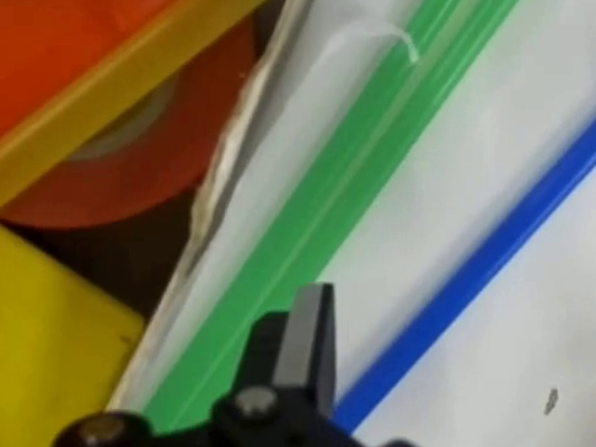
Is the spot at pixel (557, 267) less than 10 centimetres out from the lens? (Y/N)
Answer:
N
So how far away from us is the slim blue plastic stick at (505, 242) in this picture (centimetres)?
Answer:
21.8
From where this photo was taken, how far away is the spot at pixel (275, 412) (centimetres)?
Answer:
11.2
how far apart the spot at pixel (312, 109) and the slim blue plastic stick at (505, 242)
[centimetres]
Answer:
6.1
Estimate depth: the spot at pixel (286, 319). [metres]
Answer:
0.143
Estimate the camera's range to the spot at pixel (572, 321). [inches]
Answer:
8.7
